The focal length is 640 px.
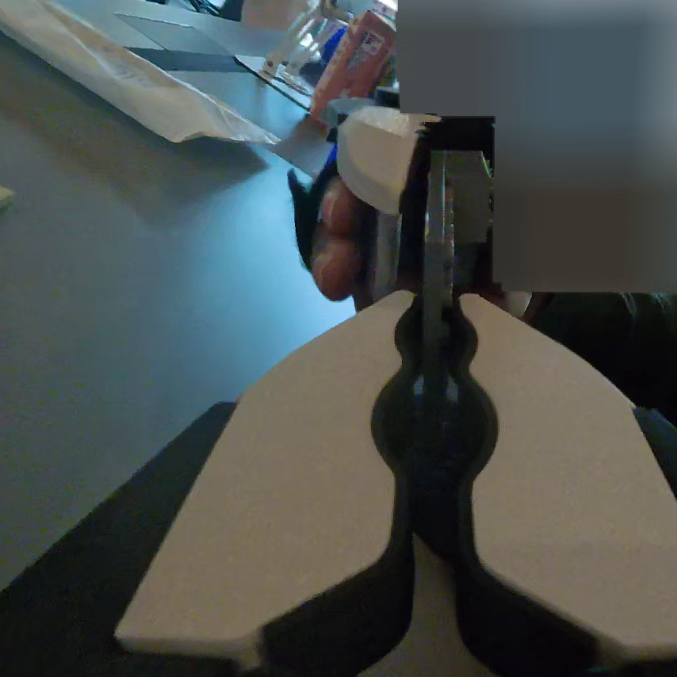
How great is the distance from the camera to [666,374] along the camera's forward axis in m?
0.392

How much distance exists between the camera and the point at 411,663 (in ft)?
0.789

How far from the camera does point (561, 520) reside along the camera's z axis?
0.238 ft

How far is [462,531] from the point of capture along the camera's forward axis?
0.240 ft

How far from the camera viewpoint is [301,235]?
13.69 inches

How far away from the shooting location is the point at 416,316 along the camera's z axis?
0.121m

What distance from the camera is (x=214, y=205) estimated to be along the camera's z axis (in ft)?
1.603

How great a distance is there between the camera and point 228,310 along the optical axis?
15.04 inches
